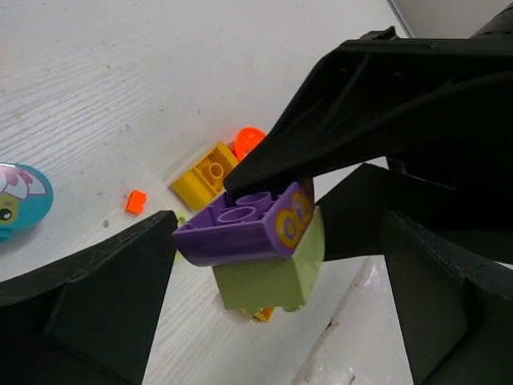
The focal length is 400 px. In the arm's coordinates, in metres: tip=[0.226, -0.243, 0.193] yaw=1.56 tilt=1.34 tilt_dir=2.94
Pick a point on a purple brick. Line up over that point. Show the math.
Purple brick: pixel (261, 226)
Where the gripper would land: (276, 218)
Error right in the picture ≈ -0.020 m
Error up in the picture ≈ -0.010 m
Picture right, in the arm's axes = (cos(yaw), sin(yaw)) = (cos(1.56), sin(1.56)) = (0.011, 1.000)
Picture up, in the arm's axes = (-sin(yaw), cos(yaw)) = (-1.000, 0.011)
Move = error right · picture right + error up · picture up = -0.020 · (0.011, 1.000) + (-0.010) · (-1.000, 0.011) = (0.010, -0.020) m
Target = tip + move = (0.226, -0.243) + (0.010, -0.020) = (0.236, -0.263) m
Length of the move = √(0.010² + (-0.020)²) = 0.022 m
Lined up to begin with (within 0.02 m)? 0.022 ≥ 0.02, so no
